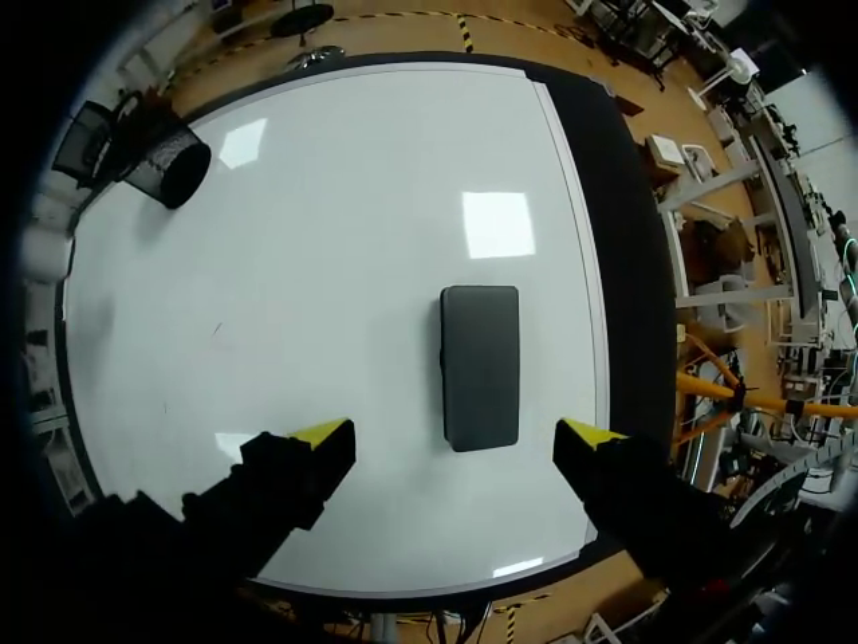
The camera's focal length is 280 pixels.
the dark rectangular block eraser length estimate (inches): 4
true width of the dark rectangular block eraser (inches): 2
